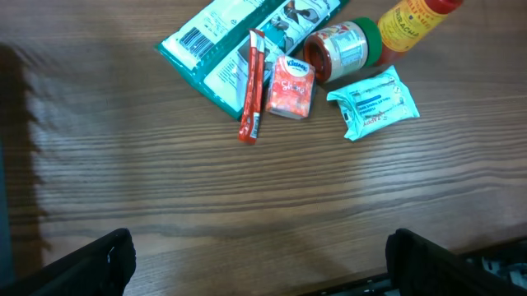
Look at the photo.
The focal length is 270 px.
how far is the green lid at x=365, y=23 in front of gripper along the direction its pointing It's 12.1 inches.
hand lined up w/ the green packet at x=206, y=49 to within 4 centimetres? No
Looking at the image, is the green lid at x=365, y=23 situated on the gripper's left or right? That's right.
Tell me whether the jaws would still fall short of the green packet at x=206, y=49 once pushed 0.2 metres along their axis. Yes
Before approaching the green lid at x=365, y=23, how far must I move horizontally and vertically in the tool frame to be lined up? It's 5.1 inches right and 2.6 inches up in the gripper's frame.
